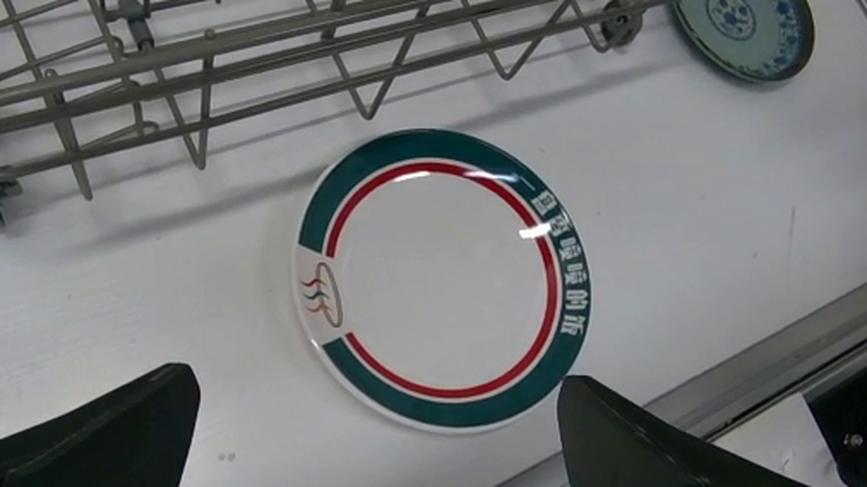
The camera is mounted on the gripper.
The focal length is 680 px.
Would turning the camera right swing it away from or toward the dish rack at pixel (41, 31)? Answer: away from
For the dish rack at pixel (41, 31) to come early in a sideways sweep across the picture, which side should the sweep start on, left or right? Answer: left
